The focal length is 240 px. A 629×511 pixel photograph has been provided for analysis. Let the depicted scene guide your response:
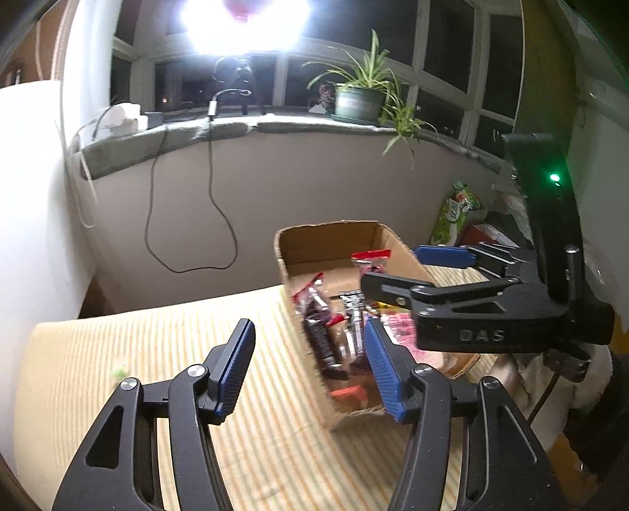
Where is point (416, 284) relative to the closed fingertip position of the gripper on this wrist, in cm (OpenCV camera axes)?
(6.5, -2.0, 0.7)

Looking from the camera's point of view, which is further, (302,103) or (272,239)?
(302,103)

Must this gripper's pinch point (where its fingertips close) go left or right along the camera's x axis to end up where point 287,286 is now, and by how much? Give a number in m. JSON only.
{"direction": "left", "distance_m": 0.024}

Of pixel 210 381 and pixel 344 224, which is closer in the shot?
pixel 210 381

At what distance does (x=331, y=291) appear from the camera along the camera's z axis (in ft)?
1.056

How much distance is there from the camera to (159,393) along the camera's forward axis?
0.207ft

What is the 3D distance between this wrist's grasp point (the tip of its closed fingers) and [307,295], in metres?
0.141

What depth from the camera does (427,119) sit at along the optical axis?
4.523 ft

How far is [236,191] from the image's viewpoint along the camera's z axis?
530 mm

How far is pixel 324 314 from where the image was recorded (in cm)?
24.4

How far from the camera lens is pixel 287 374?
232 millimetres

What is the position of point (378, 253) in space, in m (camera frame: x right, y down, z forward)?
(0.092, -0.010, 0.318)

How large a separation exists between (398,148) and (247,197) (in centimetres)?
44.8

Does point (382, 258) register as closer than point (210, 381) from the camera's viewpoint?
No

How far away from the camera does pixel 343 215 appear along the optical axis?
0.688 metres

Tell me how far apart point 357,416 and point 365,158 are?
1.996 ft

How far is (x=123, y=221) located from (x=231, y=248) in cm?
29.7

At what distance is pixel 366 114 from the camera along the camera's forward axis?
0.566 metres

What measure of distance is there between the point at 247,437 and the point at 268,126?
545 millimetres

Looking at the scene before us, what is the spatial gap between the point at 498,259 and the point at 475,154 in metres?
0.888

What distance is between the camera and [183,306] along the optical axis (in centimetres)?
28.3

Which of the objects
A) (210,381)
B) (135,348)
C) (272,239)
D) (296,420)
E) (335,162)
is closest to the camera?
(210,381)

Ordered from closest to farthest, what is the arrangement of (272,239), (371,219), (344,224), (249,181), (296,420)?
(296,420) → (344,224) → (249,181) → (272,239) → (371,219)

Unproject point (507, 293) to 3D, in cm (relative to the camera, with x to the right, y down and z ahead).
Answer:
(9.9, 1.6, 9.1)

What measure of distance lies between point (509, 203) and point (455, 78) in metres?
1.144

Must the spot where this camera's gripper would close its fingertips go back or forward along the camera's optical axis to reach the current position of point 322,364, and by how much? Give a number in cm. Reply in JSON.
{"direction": "forward", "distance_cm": 7.7}

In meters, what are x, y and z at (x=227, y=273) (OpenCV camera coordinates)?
(-0.233, 0.035, 0.648)
